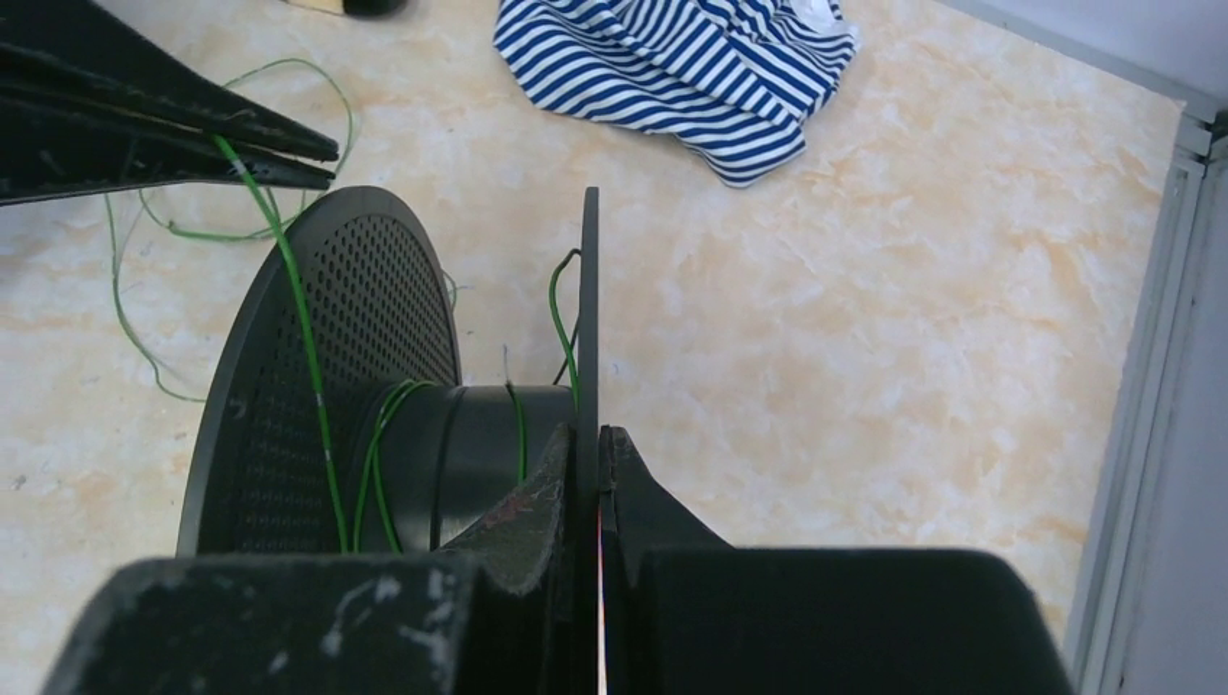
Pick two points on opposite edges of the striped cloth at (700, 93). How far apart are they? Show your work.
Real span: about 19.6 cm
Opposite edges: (526, 93), (834, 93)
Apparent span = 834 - 526 = 308 px
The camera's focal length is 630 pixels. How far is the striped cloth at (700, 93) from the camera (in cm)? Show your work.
Depth = focal length * real span / apparent span = 630 * 19.6 / 308 = 40.1 cm
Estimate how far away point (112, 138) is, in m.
0.103
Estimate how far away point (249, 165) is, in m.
0.130
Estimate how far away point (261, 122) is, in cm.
12.9
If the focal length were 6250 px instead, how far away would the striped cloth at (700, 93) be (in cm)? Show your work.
Depth = focal length * real span / apparent span = 6250 * 19.6 / 308 = 397.7 cm
